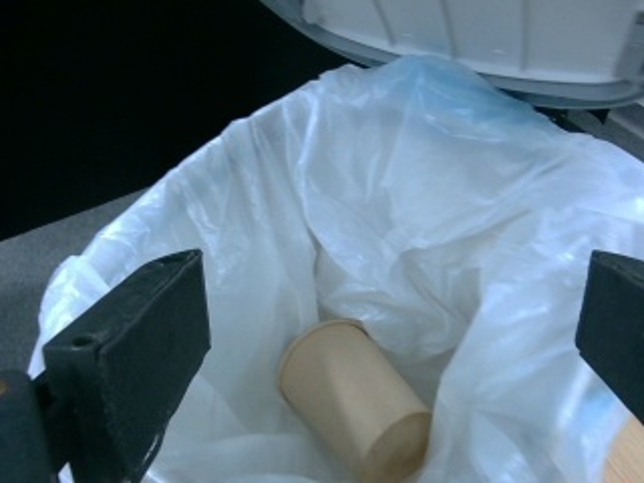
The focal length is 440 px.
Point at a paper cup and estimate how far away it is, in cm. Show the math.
Pixel: (347, 391)
Opposite edges: (320, 434), (396, 372)
Size in the image = √((396 - 320)² + (434 - 372)²) = 98 px
Actual size ≈ 5.5 cm
Depth = focal length · actual size / size in the image = 440 · 5.5 / 98 = 24.7 cm
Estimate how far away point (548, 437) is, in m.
0.163
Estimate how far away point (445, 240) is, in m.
0.241
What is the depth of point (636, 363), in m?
0.079
